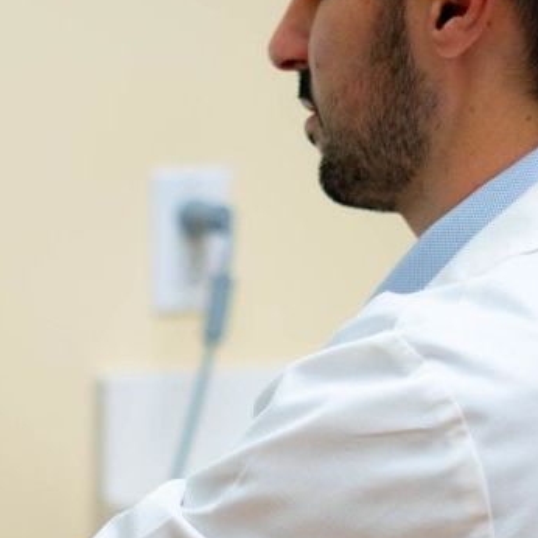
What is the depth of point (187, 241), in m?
1.797
